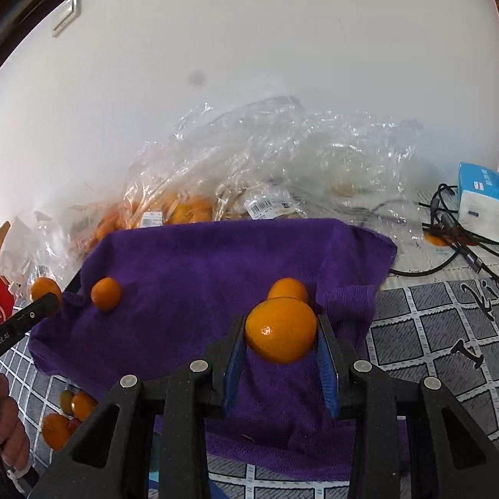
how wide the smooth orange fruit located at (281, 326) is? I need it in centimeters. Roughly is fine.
About 3 centimeters across.
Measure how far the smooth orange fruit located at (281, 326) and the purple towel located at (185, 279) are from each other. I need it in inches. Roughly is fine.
roughly 7 inches
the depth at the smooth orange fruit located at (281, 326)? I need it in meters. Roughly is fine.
I'd say 0.10 meters.
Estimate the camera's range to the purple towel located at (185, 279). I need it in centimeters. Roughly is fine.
Around 24 centimeters.
